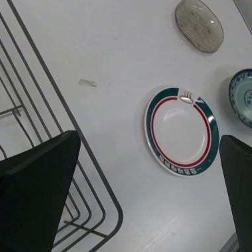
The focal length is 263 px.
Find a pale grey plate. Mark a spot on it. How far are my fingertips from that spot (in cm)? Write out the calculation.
Where the fingertips would meet: at (148, 138), depth ≈ 14.9 cm
Pale grey plate: at (199, 24), depth ≈ 65.6 cm
Forward = object depth − fingertip depth = 65.6 − 14.9 = 50.7 cm
Right of the fingertips ≈ 10.7 cm
Down from the fingertips ≈ -22.7 cm
Straight-line distance = √(forward² + right² + down²) = √(50.7² + 10.7² + (-22.7)²) = 56.6 cm
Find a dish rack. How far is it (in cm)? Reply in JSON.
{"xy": [25, 80], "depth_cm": 39.1}
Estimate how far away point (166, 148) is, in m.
0.484
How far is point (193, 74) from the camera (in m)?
0.590
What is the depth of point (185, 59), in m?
0.592
